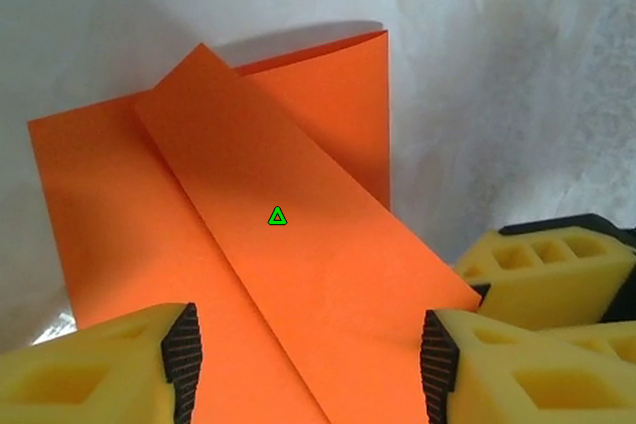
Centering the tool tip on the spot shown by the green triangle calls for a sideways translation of 0.7 cm left.
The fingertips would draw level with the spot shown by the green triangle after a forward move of 2.6 cm.
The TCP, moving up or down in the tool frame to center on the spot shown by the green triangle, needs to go 0.7 cm up.
